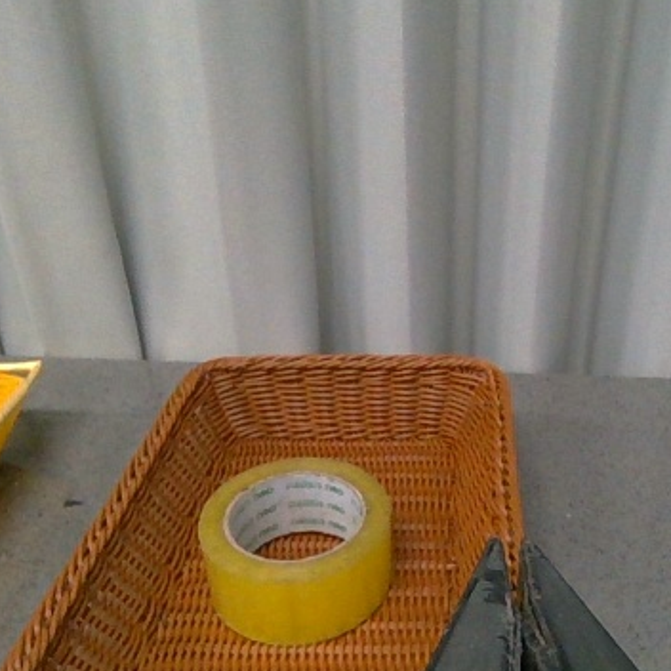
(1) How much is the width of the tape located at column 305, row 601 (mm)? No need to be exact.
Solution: Roughly 103 millimeters.
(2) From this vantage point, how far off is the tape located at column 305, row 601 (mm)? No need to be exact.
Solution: Roughly 402 millimeters from the viewpoint.
